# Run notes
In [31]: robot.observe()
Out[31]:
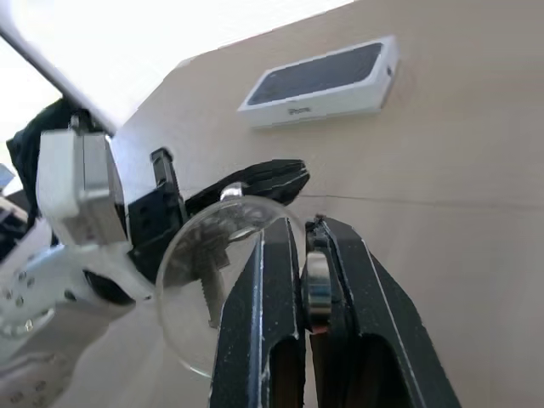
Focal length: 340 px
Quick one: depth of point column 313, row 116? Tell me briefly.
Roughly 15.5 in from the viewpoint.
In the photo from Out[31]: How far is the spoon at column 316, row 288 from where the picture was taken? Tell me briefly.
2.5 in.
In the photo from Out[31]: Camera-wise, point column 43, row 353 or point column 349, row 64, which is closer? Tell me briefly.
Closer: point column 43, row 353
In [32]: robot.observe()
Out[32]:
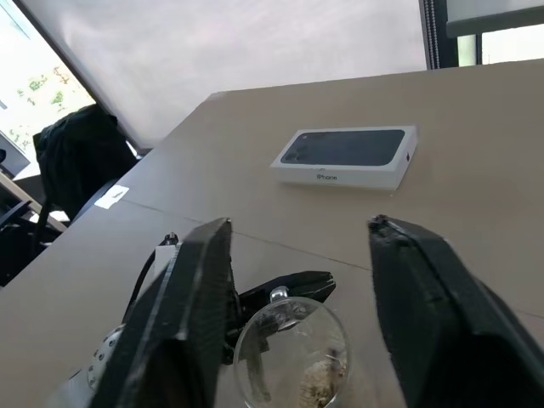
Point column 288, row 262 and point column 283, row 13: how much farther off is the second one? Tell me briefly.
Roughly 18.8 in.
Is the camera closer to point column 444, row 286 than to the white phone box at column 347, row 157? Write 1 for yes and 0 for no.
1
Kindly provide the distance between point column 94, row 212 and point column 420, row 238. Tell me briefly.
Roughly 30.2 in in a straight line.
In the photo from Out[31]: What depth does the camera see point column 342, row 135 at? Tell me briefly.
It's 13.8 in away.
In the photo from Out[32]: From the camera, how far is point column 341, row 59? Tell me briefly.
About 34.3 in.
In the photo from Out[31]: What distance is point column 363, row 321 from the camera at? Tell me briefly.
About 2.3 in.
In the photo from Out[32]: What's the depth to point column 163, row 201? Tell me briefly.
24.8 in from the camera.
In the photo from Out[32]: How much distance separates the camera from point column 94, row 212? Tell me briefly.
Approximately 28.5 in.
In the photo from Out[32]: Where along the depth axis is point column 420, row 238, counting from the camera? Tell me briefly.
3.0 in, roughly.
